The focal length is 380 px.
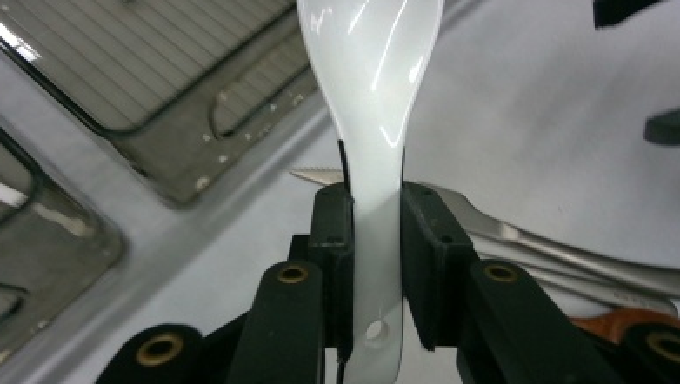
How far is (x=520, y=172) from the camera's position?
22.5 cm

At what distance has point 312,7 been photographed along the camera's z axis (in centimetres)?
8.6

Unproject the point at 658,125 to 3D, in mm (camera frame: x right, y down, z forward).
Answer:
(126, -26, 147)

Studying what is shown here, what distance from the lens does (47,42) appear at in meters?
0.214

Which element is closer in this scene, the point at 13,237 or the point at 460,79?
the point at 13,237

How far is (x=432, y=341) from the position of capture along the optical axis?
0.073 m

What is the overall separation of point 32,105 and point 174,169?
0.111 meters

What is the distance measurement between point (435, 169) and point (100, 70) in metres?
0.199

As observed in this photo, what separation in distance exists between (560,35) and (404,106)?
25.8 cm

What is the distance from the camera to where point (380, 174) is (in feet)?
0.286

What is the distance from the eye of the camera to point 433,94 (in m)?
0.239

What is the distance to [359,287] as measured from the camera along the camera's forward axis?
8.4 centimetres

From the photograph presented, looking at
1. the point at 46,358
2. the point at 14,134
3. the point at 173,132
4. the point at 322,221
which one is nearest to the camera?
the point at 322,221

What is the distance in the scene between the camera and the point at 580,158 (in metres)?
0.235

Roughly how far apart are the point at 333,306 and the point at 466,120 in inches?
7.60

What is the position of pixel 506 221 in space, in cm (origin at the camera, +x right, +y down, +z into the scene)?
(9.4, 1.7, 21.2)

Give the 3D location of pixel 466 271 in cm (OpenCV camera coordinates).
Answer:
(2.3, 1.5, 6.8)

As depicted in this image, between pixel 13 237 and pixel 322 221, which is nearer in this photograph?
pixel 322 221

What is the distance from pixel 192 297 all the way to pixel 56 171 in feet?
0.314

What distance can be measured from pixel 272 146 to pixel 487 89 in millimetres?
146

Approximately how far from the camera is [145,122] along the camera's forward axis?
0.405 ft

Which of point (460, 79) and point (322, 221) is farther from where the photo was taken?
point (460, 79)

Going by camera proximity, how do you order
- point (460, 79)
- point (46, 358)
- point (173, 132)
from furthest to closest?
point (460, 79)
point (46, 358)
point (173, 132)
